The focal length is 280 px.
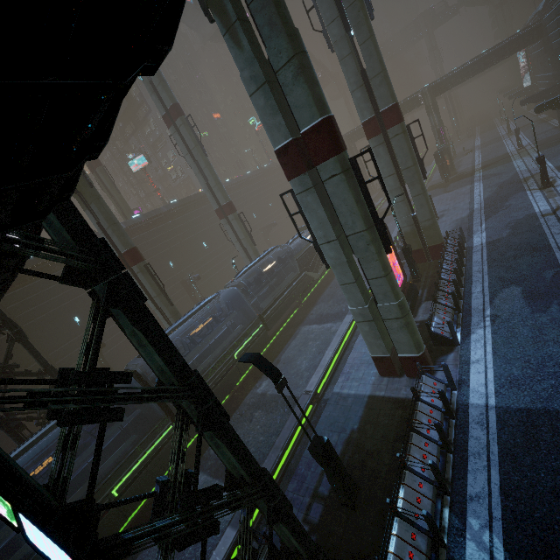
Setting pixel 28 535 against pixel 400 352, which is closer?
pixel 28 535

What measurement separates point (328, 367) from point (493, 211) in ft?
60.7

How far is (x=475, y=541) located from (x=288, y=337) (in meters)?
16.0

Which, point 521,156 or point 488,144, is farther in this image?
point 488,144

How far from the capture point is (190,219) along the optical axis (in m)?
38.1

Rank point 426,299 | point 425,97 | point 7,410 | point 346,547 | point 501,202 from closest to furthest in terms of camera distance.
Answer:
point 7,410 → point 346,547 → point 426,299 → point 501,202 → point 425,97

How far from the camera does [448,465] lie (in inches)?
320

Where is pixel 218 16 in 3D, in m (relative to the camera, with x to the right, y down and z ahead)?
(-1.83, -7.85, 8.33)

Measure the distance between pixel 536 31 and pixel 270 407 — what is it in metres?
52.2

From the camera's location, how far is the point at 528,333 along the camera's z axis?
10742 millimetres

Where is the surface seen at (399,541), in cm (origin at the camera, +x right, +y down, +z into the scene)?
(283, 619, 664)

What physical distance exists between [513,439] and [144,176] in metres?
67.4

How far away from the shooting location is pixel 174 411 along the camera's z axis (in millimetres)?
14266

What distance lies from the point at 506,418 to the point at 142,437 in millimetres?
14934

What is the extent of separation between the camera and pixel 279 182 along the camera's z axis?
55000mm

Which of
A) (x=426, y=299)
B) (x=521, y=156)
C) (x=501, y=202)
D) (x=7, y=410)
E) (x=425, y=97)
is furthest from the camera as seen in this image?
(x=425, y=97)

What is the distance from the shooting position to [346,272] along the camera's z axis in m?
10.6

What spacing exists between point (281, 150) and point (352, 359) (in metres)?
10.4

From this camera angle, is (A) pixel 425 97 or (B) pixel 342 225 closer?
(B) pixel 342 225

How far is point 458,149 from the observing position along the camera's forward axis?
53.5 metres

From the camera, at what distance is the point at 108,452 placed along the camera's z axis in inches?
552

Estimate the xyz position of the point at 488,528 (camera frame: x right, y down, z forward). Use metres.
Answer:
(4.94, 5.87, 6.62)

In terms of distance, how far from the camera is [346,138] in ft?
165
